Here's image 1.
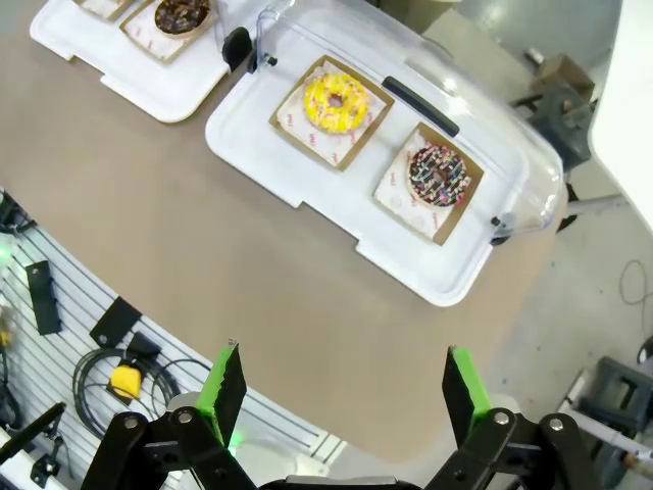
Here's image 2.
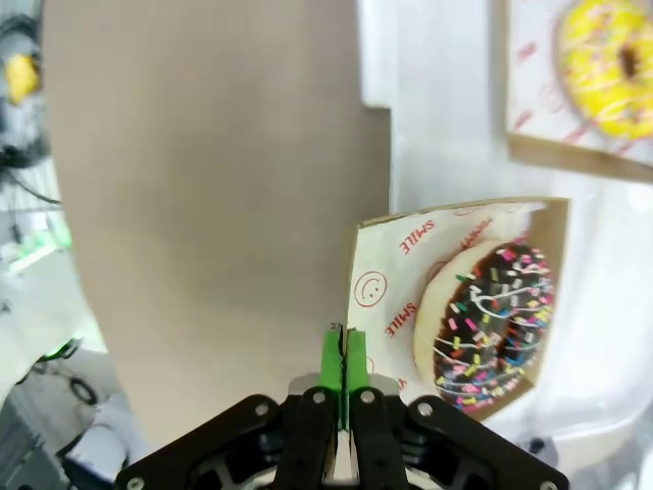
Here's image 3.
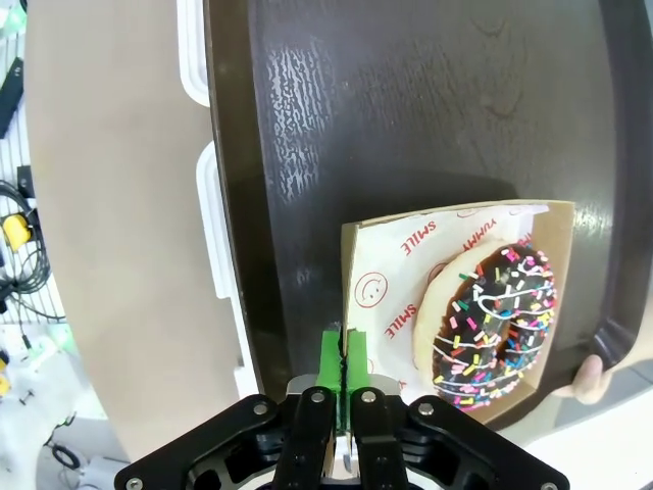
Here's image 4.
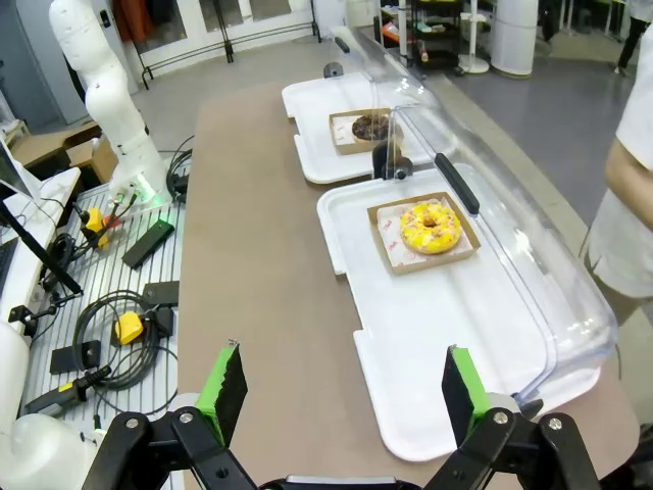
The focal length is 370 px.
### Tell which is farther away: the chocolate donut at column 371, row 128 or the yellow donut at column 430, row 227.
The chocolate donut.

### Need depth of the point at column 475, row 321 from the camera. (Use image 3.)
0.158 m.

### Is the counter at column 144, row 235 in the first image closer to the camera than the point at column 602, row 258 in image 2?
No.

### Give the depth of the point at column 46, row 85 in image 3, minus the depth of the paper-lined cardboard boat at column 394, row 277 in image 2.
0.189 m.

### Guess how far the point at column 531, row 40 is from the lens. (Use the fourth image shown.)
2.482 m.

